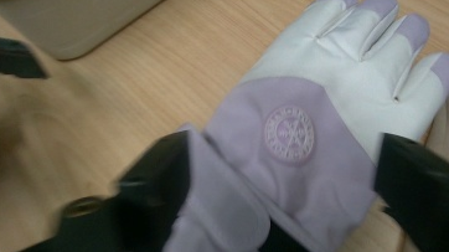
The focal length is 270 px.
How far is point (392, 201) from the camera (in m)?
0.080
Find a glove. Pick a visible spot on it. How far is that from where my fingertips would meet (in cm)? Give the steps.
Where the fingertips would meet: at (277, 153), depth ≈ 11.2 cm
Glove: at (333, 91), depth ≈ 13.2 cm
Forward = object depth − fingertip depth = 13.2 − 11.2 = 2.0 cm
Right of the fingertips ≈ 2.9 cm
Down from the fingertips ≈ -2.9 cm
Total distance = √(forward² + right² + down²) = √(2.0² + 2.9² + (-2.9)²) = 4.6 cm
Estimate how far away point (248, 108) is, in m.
0.129
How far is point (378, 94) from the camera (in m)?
0.133
